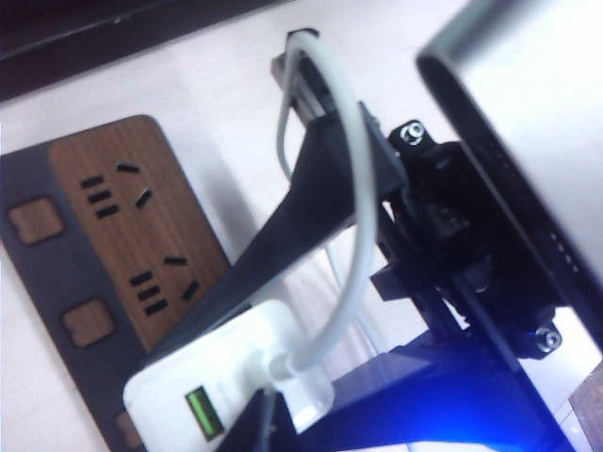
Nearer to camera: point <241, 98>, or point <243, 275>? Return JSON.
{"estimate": "point <243, 275>"}

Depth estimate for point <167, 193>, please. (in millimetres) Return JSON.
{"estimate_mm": 175}

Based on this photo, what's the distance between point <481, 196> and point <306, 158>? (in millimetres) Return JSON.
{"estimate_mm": 47}

